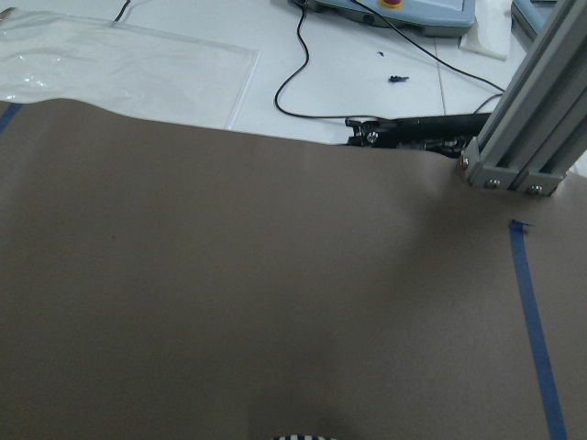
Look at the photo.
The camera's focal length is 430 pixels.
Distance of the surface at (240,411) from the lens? approximately 8.9 inches
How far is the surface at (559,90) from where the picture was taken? approximately 10.3 inches
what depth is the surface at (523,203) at approximately 12.9 inches
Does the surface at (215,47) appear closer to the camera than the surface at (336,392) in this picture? no
